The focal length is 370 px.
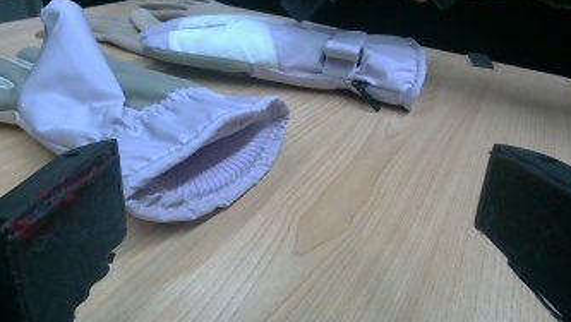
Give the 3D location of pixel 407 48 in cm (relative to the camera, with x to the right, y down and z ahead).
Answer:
(9.9, -9.2, 30.4)

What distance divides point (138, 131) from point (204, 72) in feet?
0.52

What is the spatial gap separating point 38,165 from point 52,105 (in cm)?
3.6

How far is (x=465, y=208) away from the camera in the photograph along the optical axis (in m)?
0.21

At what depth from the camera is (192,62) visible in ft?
1.02

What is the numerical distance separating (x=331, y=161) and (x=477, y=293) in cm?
10.5

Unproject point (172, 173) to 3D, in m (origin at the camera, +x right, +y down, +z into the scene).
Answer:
(-0.057, 0.006, 0.185)

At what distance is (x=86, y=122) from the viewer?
0.20 meters

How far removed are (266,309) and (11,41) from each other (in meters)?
0.41

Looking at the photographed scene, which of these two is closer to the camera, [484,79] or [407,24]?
[484,79]

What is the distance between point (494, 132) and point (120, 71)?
0.896 ft

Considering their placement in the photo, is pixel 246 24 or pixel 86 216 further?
pixel 246 24

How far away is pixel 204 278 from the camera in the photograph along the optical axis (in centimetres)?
15.7

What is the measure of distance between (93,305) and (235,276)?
2.21 inches

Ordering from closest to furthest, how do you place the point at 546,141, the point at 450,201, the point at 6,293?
the point at 6,293
the point at 450,201
the point at 546,141

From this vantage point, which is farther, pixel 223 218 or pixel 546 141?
pixel 546 141

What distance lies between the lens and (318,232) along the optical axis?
0.604 feet

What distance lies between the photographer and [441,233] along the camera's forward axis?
190 millimetres

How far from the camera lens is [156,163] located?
160mm

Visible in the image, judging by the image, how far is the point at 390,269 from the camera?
0.17 m

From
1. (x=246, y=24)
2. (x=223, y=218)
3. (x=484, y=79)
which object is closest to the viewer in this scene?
(x=223, y=218)

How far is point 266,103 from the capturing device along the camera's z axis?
21.1 cm

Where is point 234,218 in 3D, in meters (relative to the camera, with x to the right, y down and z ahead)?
(-0.026, 0.029, 0.187)
